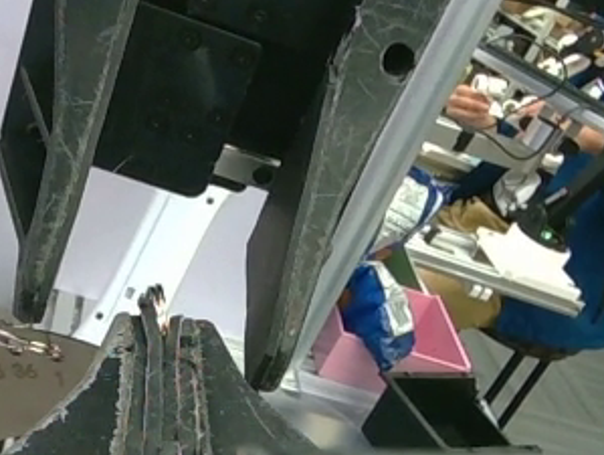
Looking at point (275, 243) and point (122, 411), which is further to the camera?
point (275, 243)

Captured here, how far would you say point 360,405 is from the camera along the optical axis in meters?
0.93

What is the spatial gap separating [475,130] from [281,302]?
0.84 metres

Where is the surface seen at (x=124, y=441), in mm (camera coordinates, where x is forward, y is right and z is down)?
(84, -19, 23)

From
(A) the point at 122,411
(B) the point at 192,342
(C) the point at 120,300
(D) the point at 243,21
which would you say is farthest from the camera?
(C) the point at 120,300

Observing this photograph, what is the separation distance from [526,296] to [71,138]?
136.1cm

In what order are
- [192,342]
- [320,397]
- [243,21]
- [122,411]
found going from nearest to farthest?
[122,411]
[192,342]
[243,21]
[320,397]

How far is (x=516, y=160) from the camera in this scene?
0.99 metres

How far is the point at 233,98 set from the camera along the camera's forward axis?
0.21m

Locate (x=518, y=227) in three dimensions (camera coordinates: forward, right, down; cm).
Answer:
(151.6, 38.7, 0.0)

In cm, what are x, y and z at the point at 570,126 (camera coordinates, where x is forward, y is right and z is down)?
(98.8, 31.1, -11.9)

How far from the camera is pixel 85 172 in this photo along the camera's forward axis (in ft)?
0.52

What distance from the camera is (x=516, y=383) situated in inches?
81.21

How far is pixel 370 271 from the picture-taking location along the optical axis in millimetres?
927

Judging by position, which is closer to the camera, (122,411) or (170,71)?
(122,411)

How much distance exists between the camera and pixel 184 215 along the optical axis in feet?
1.77

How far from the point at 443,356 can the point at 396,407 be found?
0.17 m

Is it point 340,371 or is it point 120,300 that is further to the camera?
point 340,371

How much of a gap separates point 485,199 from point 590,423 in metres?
1.57

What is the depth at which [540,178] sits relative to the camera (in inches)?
64.42

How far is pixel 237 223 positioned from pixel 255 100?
25.16 inches

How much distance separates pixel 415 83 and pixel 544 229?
777 millimetres

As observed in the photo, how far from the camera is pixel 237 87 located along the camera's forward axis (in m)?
0.21
